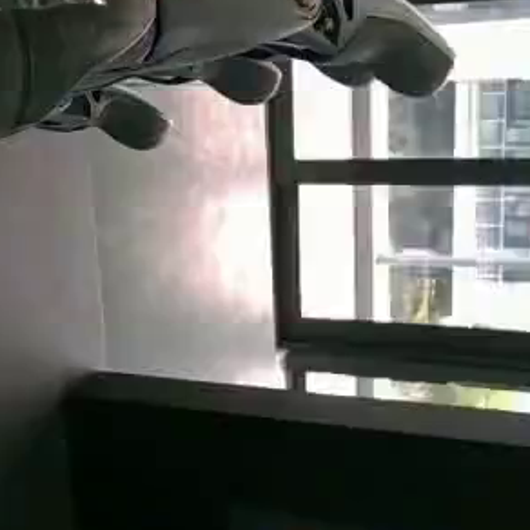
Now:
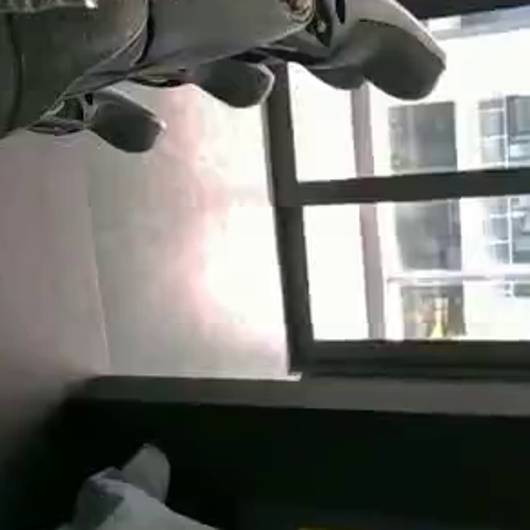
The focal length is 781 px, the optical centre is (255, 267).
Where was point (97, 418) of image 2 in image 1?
[94, 417]
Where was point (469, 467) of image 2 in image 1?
[449, 488]
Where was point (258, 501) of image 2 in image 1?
[245, 505]
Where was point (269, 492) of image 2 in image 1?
[256, 498]
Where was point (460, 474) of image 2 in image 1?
[440, 494]
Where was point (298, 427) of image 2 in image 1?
[287, 438]
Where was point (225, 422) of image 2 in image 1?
[217, 428]
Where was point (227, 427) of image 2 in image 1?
[219, 433]
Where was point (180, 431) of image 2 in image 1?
[173, 433]
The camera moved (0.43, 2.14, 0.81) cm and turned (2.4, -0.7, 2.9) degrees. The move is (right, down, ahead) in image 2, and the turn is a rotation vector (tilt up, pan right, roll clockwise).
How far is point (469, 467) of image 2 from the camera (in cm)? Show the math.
Match in image 1: (449, 488)
Lens distortion: small
Without the rotation = (449, 488) rotated by (-2.4, 0.7, -2.9) degrees = (474, 514)
Shift in y = 514 − 467 = 47 px
Pixels from centre = 514 − 267 = 247 px
Depth = (focal length × move down − pixels from centre × move ahead) / shift = (781 × 2.14 − 247 × 0.81) / 47 = (1671.34 − 200.07) / 47 = 1471.27 / 47 = 31.3 cm
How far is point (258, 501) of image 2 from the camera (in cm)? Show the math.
Match in image 1: (245, 505)
Lens distortion: small
Without the rotation = (245, 505) rotated by (-2.4, 0.7, -2.9) degrees = (268, 541)
Shift in y = 541 − 501 = 40 px
Pixels from centre = 541 − 267 = 274 px
Depth = (focal length × move down − pixels from centre × move ahead) / shift = (781 × 2.14 − 274 × 0.81) / 40 = (1671.34 − 221.94) / 40 = 1449.4 / 40 = 36.2 cm
